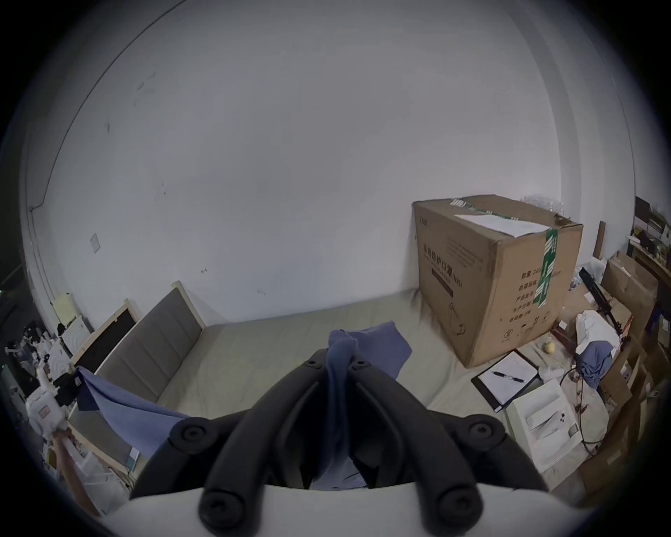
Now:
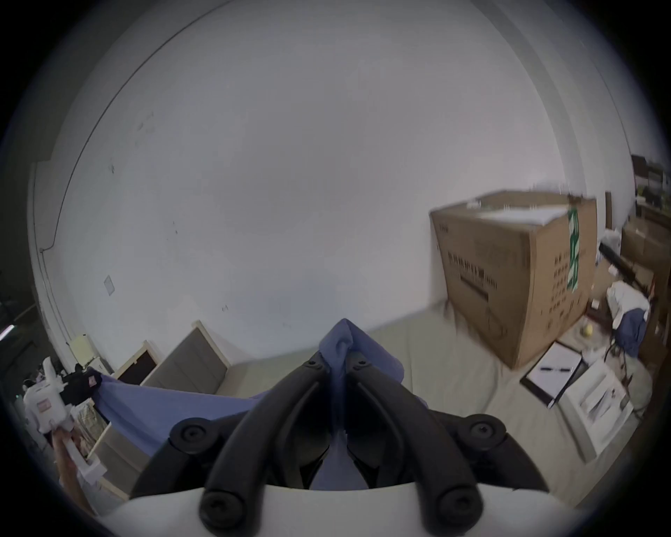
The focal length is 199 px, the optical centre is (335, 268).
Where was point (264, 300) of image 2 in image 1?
[242, 266]
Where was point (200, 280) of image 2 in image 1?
[183, 242]
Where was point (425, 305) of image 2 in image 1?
[395, 290]
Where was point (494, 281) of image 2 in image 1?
[460, 280]
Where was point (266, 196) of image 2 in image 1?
[255, 166]
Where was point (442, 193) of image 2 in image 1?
[428, 186]
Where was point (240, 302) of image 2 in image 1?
[220, 266]
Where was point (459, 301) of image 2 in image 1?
[428, 292]
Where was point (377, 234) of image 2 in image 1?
[358, 215]
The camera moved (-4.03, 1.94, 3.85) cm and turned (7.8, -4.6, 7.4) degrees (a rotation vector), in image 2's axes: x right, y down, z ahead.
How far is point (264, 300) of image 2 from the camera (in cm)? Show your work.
In image 1: (242, 266)
Lens distortion: small
Corrected for the turn = (242, 266) rotated by (-7.8, 4.6, -7.4) degrees = (262, 304)
Disparity in y = 304 − 300 = 4 px, too small to triangulate
Estimated depth ≈ 104.6 cm
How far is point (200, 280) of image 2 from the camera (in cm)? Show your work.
In image 1: (183, 242)
Lens distortion: too large to triangulate
Estimated depth ≈ 102.0 cm
